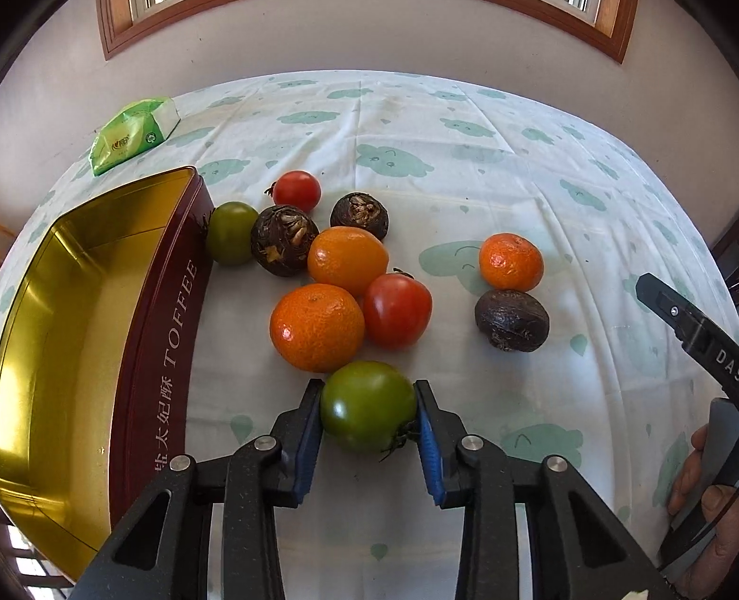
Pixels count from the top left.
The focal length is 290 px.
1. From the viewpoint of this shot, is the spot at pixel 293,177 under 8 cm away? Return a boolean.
False
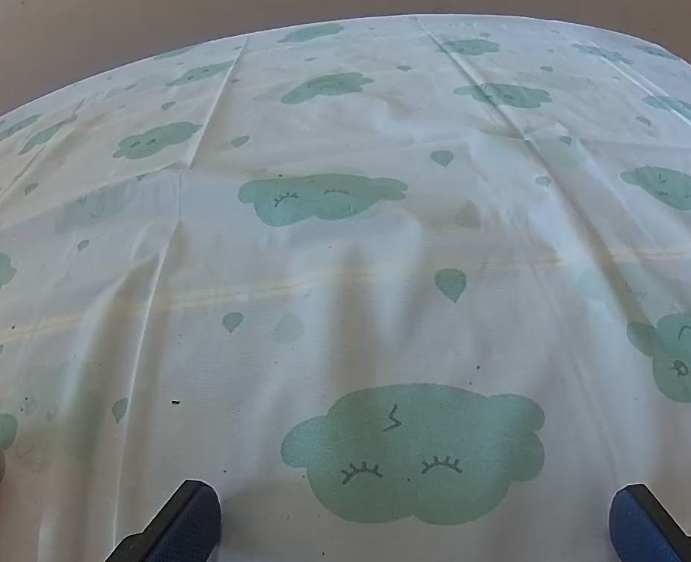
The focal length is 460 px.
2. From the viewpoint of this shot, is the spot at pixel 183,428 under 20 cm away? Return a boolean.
True
